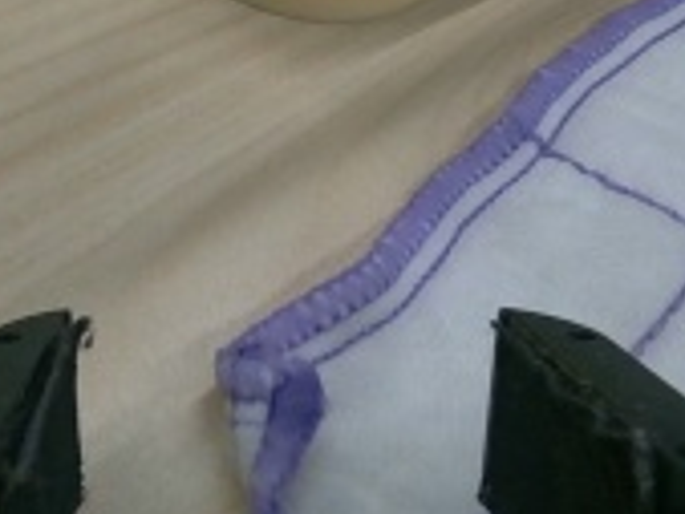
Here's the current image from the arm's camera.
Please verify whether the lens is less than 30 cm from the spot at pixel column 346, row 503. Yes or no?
Yes
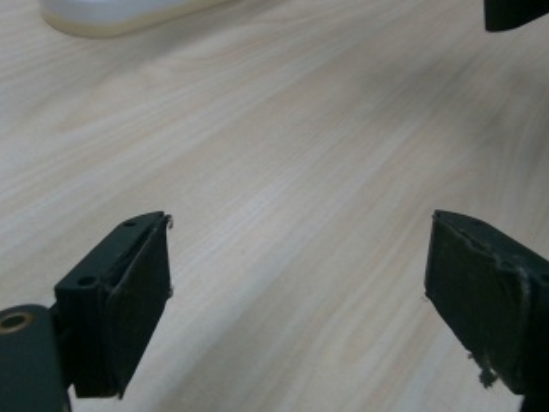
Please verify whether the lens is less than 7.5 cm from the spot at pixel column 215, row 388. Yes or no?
No
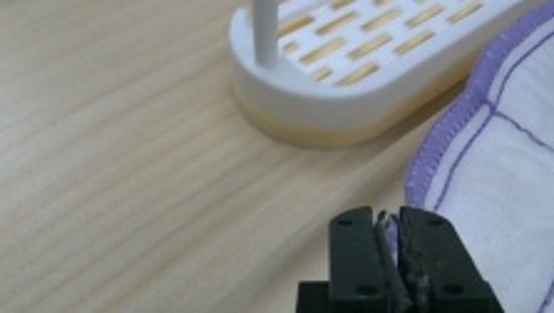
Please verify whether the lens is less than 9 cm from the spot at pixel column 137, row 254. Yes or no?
No
